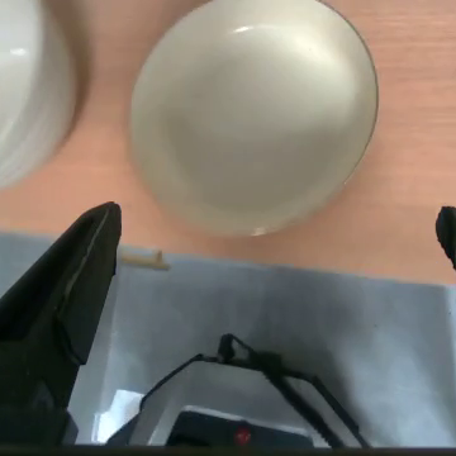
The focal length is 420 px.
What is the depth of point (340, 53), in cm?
24.2
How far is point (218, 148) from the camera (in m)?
0.27
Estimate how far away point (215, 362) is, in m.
0.79
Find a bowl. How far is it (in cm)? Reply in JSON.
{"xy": [255, 114], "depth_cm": 26.6}
